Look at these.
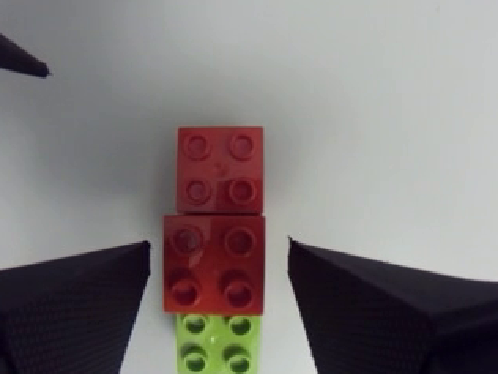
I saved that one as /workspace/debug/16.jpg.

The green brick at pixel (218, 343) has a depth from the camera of 118 millimeters.
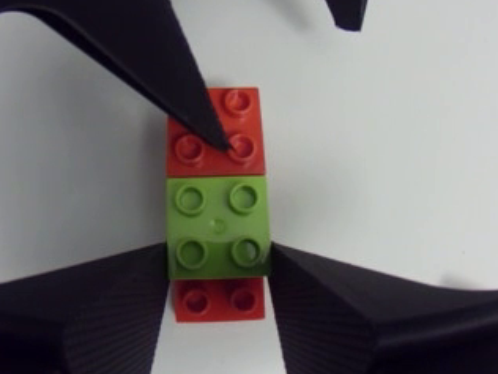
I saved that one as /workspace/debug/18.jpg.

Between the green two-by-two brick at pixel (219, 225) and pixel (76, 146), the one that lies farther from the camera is pixel (76, 146).
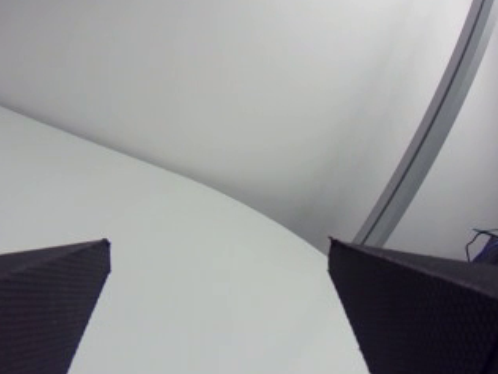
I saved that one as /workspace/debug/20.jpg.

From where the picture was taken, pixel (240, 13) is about 716 millimeters away.
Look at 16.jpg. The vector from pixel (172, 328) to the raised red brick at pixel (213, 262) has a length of 49 millimeters.
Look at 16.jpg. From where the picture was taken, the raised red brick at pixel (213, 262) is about 127 millimeters away.
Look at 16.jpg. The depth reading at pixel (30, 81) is 157 millimeters.
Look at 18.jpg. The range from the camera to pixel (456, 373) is 38 millimeters.
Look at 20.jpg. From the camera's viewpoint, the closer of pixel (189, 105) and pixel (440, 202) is pixel (189, 105).
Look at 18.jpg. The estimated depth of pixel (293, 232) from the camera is 137 millimeters.
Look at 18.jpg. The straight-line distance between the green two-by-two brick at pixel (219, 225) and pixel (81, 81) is 97 millimeters.
